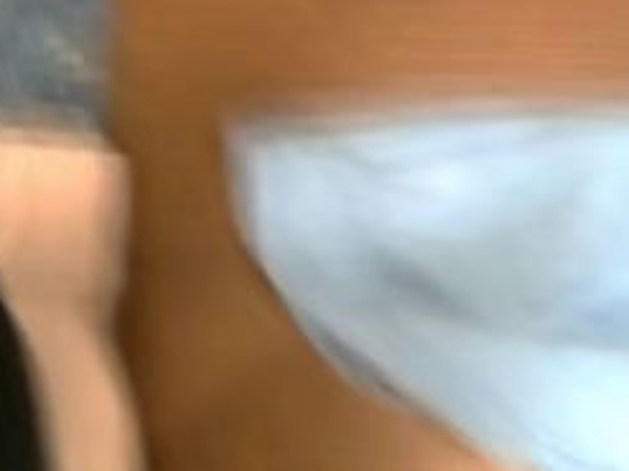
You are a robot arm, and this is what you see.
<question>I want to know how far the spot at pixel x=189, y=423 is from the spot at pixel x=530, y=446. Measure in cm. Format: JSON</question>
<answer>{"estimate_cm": 11.0}</answer>
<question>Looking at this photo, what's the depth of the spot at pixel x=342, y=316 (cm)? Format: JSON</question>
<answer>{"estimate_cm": 27.4}</answer>
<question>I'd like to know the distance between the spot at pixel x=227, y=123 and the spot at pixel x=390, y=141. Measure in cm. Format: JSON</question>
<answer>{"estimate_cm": 5.5}</answer>
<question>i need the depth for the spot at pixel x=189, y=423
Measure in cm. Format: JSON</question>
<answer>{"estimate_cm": 27.3}</answer>
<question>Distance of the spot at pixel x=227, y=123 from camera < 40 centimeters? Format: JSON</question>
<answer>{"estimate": true}</answer>
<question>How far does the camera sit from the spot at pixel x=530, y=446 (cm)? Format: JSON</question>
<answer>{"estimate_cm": 27.0}</answer>
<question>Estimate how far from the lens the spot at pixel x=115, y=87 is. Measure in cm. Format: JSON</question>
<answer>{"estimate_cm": 28.2}</answer>
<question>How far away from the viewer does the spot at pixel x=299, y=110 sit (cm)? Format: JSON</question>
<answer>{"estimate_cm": 27.9}</answer>
